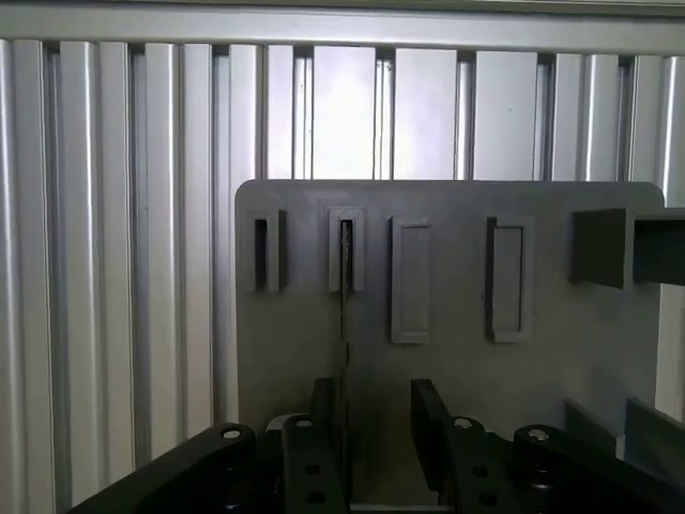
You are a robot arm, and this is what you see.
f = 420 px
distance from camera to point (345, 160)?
8.1 in

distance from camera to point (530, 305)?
7.7 in

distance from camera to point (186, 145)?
8.0 in

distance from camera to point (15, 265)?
8.0 in

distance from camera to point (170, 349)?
8.2 in

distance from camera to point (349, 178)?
8.1 in

